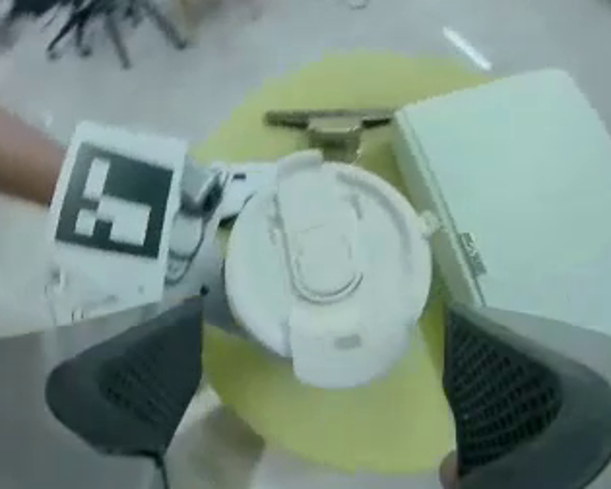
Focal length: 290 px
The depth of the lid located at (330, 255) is 0.122 m.
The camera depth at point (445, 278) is 0.280 m.
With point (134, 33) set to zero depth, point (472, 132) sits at -1.116 m.
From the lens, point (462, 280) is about 0.242 m away.
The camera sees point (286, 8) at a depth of 1.252 m.
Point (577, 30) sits 1.022 m from the camera.
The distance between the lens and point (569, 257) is 0.215 m.
